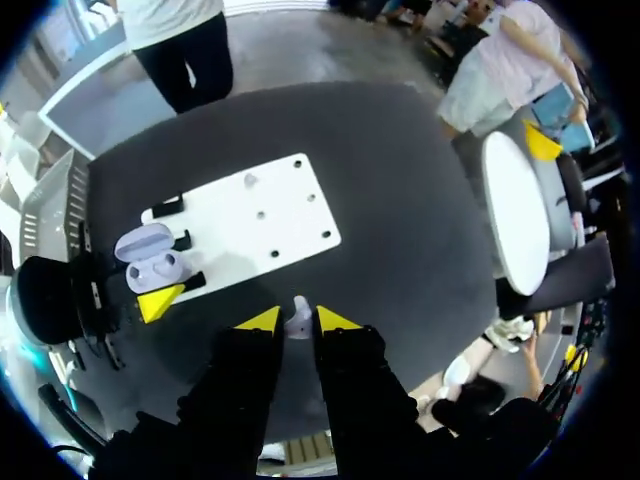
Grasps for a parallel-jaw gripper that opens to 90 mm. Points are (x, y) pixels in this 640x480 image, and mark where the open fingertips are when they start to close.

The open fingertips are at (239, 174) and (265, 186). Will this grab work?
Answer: Yes

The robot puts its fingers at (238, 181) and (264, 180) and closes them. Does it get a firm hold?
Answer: Yes

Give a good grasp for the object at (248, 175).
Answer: [[250, 191], [252, 170]]

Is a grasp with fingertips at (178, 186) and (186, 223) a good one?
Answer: Yes

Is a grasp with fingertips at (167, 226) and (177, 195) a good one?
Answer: Yes

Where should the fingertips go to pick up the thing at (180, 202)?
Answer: [[170, 198], [175, 221]]

